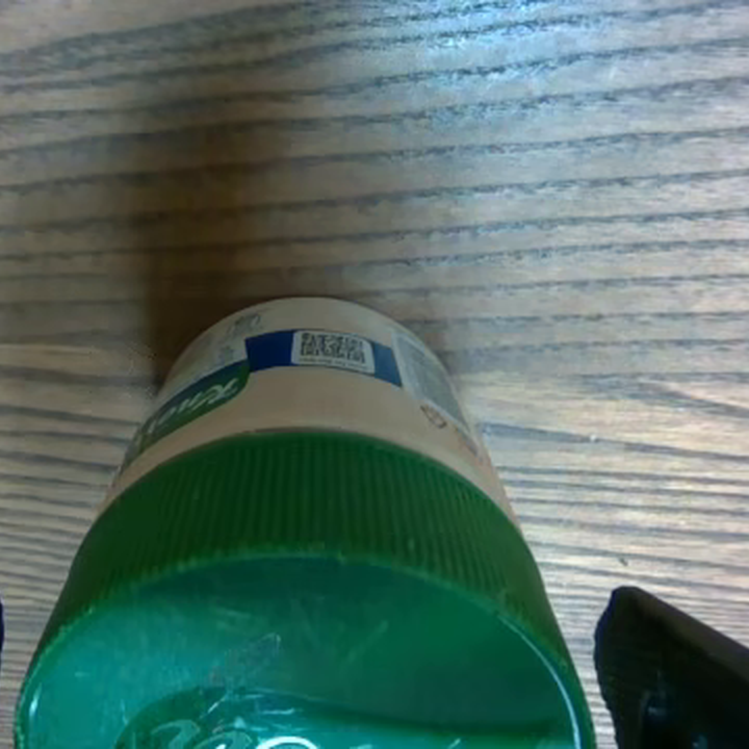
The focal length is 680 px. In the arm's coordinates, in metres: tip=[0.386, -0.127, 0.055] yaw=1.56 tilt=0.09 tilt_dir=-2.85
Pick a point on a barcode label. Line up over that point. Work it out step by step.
Barcode label: at (321, 350)
Where the gripper would land: (287, 615)
Offset right in the image ≈ 0.005 m
Offset up in the image ≈ 0.029 m
Image right, in the arm's axes = (cos(yaw), sin(yaw)) = (cos(1.56), sin(1.56)) = (0.011, 1.000)
Image up, in the arm's axes = (-sin(yaw), cos(yaw)) = (-1.000, 0.011)
Move = offset right * image right + offset up * image up = 0.005 * (0.011, 1.000) + 0.029 * (-1.000, 0.011) = (-0.029, 0.005) m
Goal = tip + move = (0.386, -0.127) + (-0.029, 0.005) = (0.357, -0.122) m
Length of the move = sqrt((-0.029)^2 + 0.005^2) = 0.029 m
Lined up to begin with (within 0.02 m)? 0.029 >= 0.02, so no
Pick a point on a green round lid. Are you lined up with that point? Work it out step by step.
Green round lid: at (302, 606)
Where the gripper would land: (287, 615)
Offset right in the image ≈ 0.003 m
Offset up in the image ≈ 0.019 m
Image right, in the arm's axes = (cos(yaw), sin(yaw)) = (cos(1.56), sin(1.56)) = (0.011, 1.000)
Image up, in the arm's axes = (-sin(yaw), cos(yaw)) = (-1.000, 0.011)
Move = offset right * image right + offset up * image up = 0.003 * (0.011, 1.000) + 0.019 * (-1.000, 0.011) = (-0.019, 0.003) m
Goal = tip + move = (0.386, -0.127) + (-0.019, 0.003) = (0.367, -0.124) m
Length of the move = sqrt((-0.019)^2 + 0.003^2) = 0.019 m
Lined up (within 0.02 m)? 0.019 < 0.02, so yes
